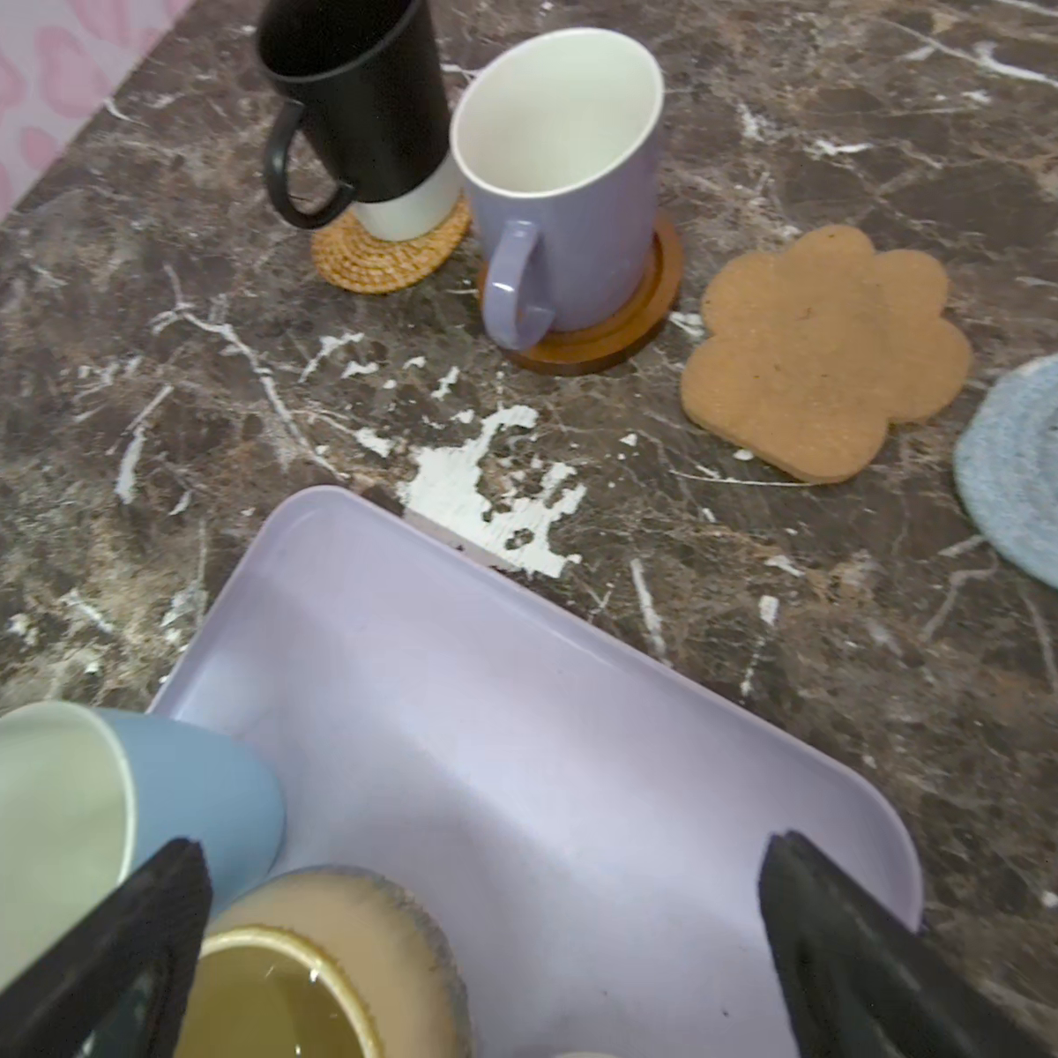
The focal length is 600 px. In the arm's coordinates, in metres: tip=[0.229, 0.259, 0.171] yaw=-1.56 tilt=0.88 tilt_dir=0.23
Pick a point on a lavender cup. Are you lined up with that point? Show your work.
Lavender cup: pixel (558, 115)
Where the gripper would land, going straight down: (577, 818)
Gap right in the picture ≈ 0.018 m, after correcting for the viewing angle (in raw pixels, the point is left of the landing spot)
Gap up in the picture ≈ 0.285 m
Picture right, in the arm's axes = (cos(yaw), sin(yaw)) = (cos(-1.56), sin(-1.56)) = (0.011, -1.000)
Picture up, in the arm's axes = (-sin(yaw), cos(yaw)) = (1.000, 0.011)
Move = gap right × picture right + gap up × picture up = 0.018 × (0.011, -1.000) + 0.285 × (1.000, 0.011) = (0.285, -0.015) m
New position = tip + move = (0.229, 0.259) + (0.285, -0.015) = (0.514, 0.244) m
Distance to move = √(0.285² + (-0.015)²) = 0.285 m
Lined up (within 0.02 m)? 0.285 ≥ 0.02, so no
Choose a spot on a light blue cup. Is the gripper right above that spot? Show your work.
Light blue cup: pixel (76, 787)
Where the gripper would land, going straight down: (577, 818)
Gap right in the picture ≈ -0.177 m
Gap up in the picture ≈ 0.013 m
Picture right, in the arm's axes = (cos(yaw), sin(yaw)) = (cos(-1.56), sin(-1.56)) = (0.011, -1.000)
Picture up, in the arm's axes = (-sin(yaw), cos(yaw)) = (1.000, 0.011)
Move = gap right × picture right + gap up × picture up = -0.177 × (0.011, -1.000) + 0.013 × (1.000, 0.011) = (0.011, 0.177) m
New position = tip + move = (0.229, 0.259) + (0.011, 0.177) = (0.240, 0.436) m
Distance to move = √(0.011² + 0.177²) = 0.177 m
Lined up (within 0.02 m)? 0.177 ≥ 0.02, so no
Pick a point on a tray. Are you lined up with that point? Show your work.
Tray: pixel (494, 758)
Where the gripper would land, going straight down: (577, 818)
Gap right in the picture ≈ -0.034 m
Gap up in the picture ≈ 0.022 m
Picture right, in the arm's axes = (cos(yaw), sin(yaw)) = (cos(-1.56), sin(-1.56)) = (0.011, -1.000)
Picture up, in the arm's axes = (-sin(yaw), cos(yaw)) = (1.000, 0.011)
Move = gap right × picture right + gap up × picture up = -0.034 × (0.011, -1.000) + 0.022 × (1.000, 0.011) = (0.022, 0.034) m
New position = tip + move = (0.229, 0.259) + (0.022, 0.034) = (0.251, 0.293) m
Distance to move = √(0.022² + 0.034²) = 0.040 m
Lined up (within 0.02 m)? 0.040 ≥ 0.02, so no
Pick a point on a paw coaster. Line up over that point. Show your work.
Paw coaster: pixel (834, 354)
Where the gripper would land, going straight down: (577, 818)
Gap right in the picture ≈ 0.130 m
Gap up in the picture ≈ 0.182 m
Picture right, in the arm's axes = (cos(yaw), sin(yaw)) = (cos(-1.56), sin(-1.56)) = (0.011, -1.000)
Picture up, in the arm's axes = (-sin(yaw), cos(yaw)) = (1.000, 0.011)
Move = gap right × picture right + gap up × picture up = 0.130 × (0.011, -1.000) + 0.182 × (1.000, 0.011) = (0.183, -0.128) m
New position = tip + move = (0.229, 0.259) + (0.183, -0.128) = (0.412, 0.131) m
Distance to move = √(0.183² + (-0.128)²) = 0.223 m
Lined up before the move (within 0.02 m)? 0.223 ≥ 0.02, so no
